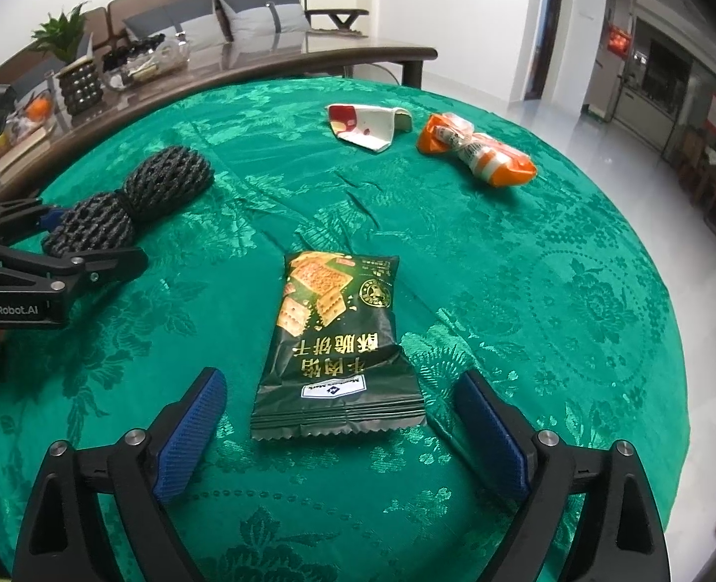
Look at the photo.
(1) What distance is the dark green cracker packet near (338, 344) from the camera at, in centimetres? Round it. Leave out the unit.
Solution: 11
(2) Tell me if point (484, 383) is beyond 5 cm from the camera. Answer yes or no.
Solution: yes
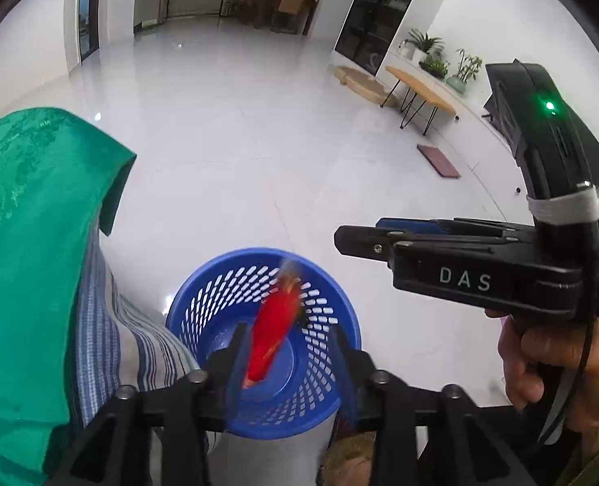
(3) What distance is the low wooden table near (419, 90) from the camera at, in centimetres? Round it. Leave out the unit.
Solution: 115
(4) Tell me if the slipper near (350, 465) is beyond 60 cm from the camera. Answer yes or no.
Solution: no
